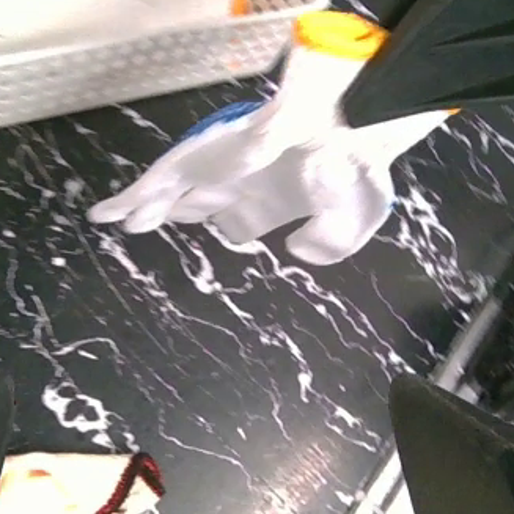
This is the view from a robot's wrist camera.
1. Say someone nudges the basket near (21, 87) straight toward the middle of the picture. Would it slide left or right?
right
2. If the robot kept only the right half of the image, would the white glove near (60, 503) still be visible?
no
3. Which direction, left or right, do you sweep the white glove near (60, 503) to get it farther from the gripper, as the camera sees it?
left
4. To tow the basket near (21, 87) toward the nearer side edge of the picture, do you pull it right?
no
